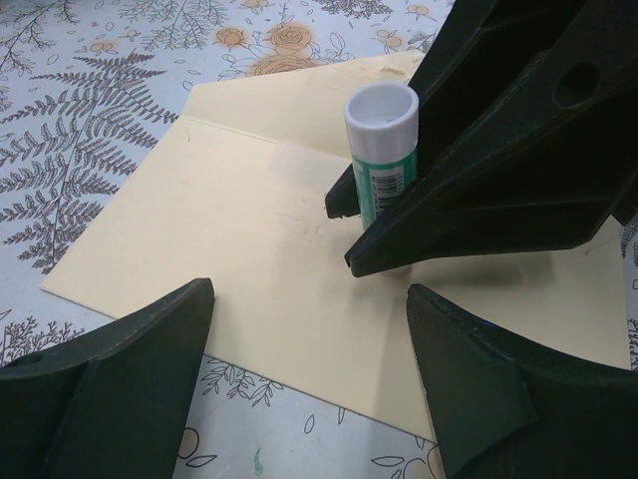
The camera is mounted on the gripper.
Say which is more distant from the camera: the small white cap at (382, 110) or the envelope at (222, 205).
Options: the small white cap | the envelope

the envelope

